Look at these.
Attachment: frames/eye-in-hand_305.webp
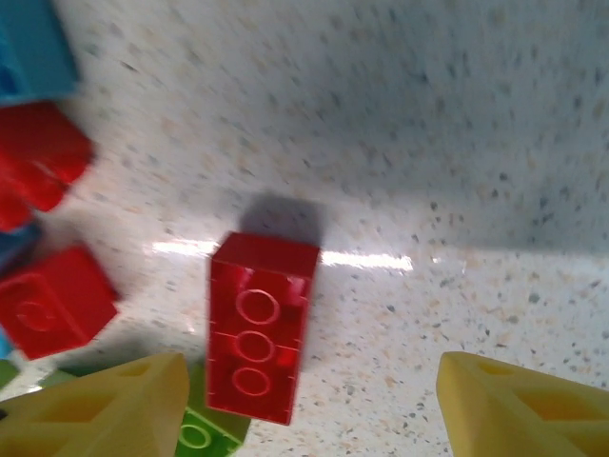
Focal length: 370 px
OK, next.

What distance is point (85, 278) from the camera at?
approximately 137 millimeters
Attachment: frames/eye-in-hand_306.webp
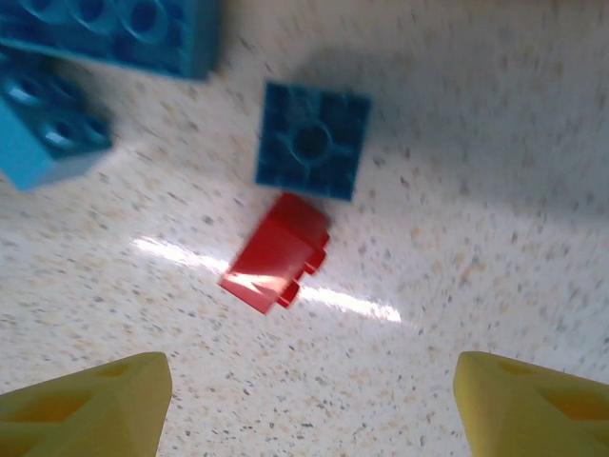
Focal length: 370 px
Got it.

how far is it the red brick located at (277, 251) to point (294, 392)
approximately 90 millimeters
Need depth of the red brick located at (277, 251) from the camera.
approximately 117 millimeters
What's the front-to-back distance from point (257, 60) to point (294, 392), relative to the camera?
approximately 47 millimeters
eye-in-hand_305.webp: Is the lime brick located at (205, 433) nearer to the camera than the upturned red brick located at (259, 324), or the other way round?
the upturned red brick
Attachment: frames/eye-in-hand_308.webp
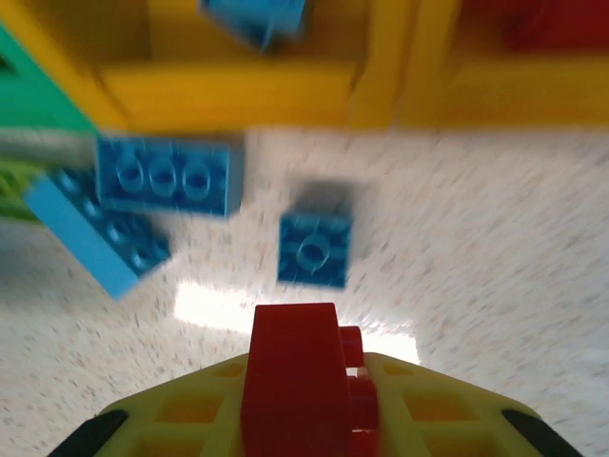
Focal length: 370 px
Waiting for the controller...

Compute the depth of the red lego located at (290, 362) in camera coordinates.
approximately 75 millimeters
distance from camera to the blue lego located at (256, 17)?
approximately 126 millimeters
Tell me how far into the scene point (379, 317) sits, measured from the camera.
approximately 191 millimeters
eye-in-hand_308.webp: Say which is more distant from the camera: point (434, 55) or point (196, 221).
point (196, 221)
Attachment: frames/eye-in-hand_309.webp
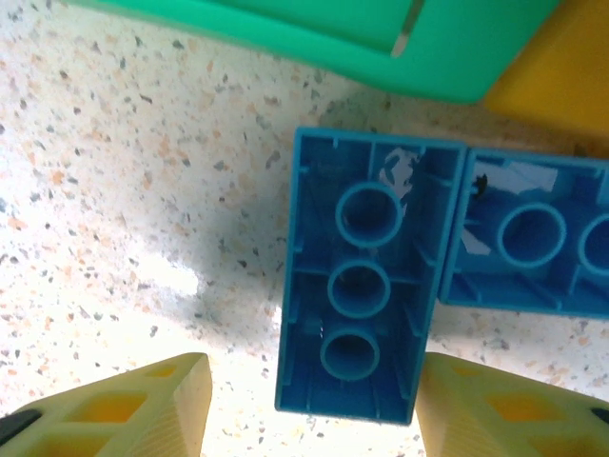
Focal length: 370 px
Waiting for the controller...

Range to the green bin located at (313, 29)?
approximately 56 millimeters
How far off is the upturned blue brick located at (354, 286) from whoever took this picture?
approximately 97 millimeters
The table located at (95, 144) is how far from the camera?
approximately 96 millimeters
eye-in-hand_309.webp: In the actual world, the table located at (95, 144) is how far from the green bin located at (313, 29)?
approximately 69 millimeters
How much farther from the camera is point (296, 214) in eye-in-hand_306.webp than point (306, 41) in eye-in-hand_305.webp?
26 millimeters
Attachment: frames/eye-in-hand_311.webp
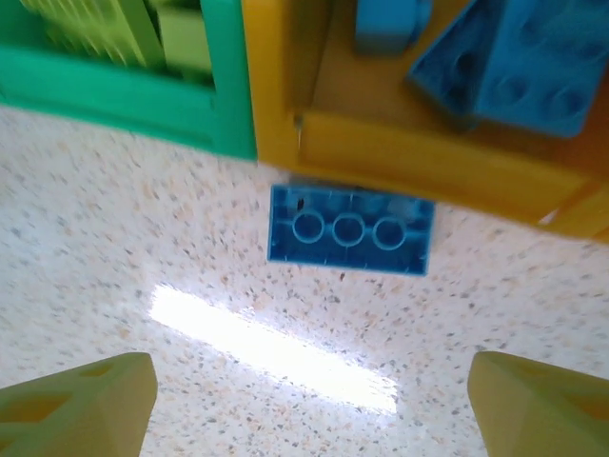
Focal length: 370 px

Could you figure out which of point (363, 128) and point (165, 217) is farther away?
point (165, 217)
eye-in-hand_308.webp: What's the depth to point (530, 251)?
approximately 172 millimeters
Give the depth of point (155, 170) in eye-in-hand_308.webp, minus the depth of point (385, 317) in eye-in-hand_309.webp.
68 millimeters
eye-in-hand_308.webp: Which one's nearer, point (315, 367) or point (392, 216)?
point (315, 367)
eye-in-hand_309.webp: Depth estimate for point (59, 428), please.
approximately 58 millimeters
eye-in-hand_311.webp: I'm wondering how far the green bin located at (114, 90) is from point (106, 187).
approximately 66 millimeters
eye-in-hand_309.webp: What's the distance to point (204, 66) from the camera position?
approximately 89 millimeters
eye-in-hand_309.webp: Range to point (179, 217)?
approximately 100 millimeters
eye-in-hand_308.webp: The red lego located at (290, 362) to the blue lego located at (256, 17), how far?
approximately 112 millimeters
